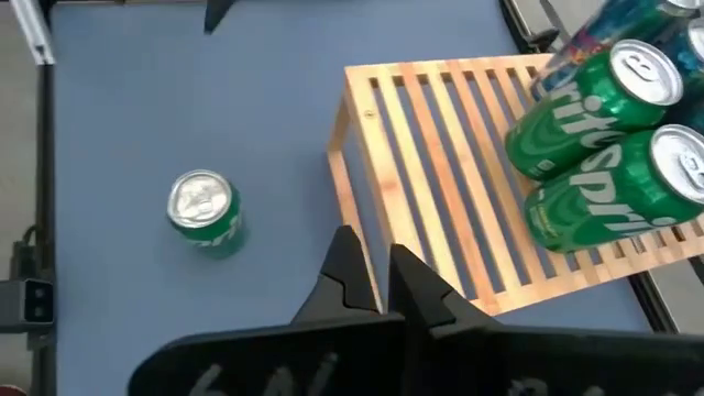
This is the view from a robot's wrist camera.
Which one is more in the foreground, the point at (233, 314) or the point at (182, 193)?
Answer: It's the point at (182, 193).
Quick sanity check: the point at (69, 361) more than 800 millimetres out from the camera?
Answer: No.
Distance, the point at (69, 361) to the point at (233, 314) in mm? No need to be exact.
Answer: My estimate is 154 millimetres.
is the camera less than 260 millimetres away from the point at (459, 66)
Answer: No.
